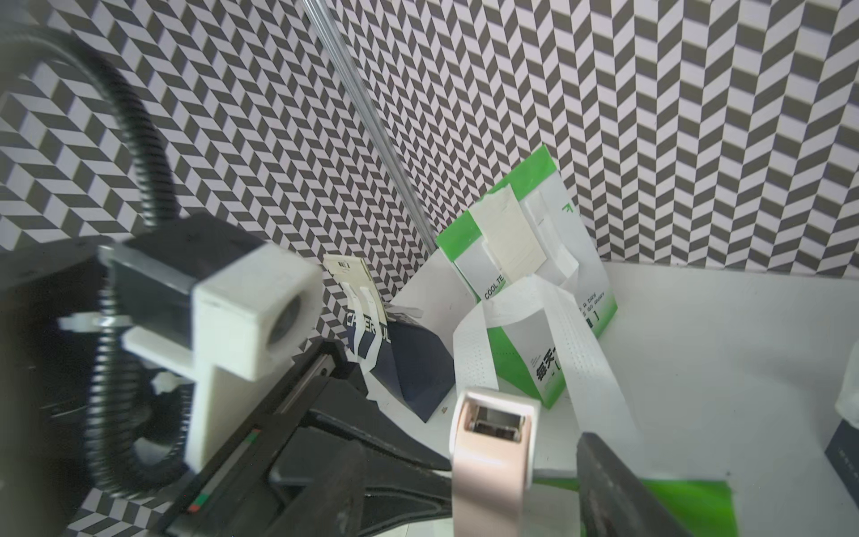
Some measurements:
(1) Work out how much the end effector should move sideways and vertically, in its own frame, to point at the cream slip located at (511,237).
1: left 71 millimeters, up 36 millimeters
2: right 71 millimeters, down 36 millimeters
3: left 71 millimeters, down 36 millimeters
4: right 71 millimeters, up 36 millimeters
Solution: 2
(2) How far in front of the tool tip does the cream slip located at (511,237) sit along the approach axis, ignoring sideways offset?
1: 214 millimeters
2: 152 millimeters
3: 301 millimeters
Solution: 3
